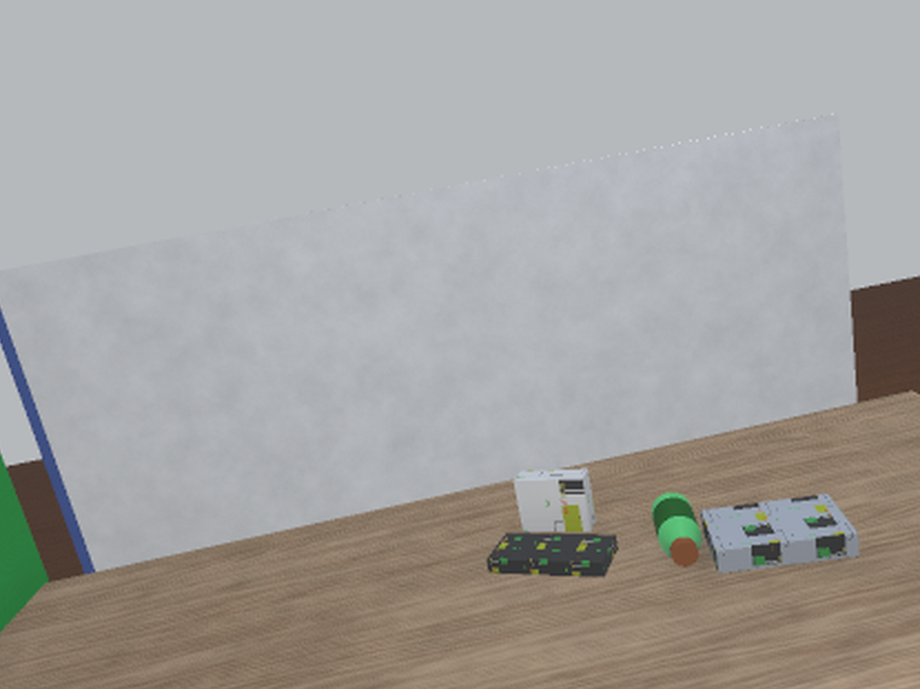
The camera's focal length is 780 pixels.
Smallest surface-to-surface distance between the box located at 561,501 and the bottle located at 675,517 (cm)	8 centimetres
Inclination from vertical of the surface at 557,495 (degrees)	0 deg
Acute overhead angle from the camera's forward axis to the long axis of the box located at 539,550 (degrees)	62 deg
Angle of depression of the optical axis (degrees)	12 deg
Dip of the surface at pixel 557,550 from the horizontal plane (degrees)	2 deg
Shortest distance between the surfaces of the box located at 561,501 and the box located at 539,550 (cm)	4 centimetres
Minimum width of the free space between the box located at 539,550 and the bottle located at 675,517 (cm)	5 centimetres
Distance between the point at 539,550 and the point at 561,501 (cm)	9 centimetres
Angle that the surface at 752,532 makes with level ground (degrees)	0 deg
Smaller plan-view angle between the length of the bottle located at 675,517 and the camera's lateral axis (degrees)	83 deg
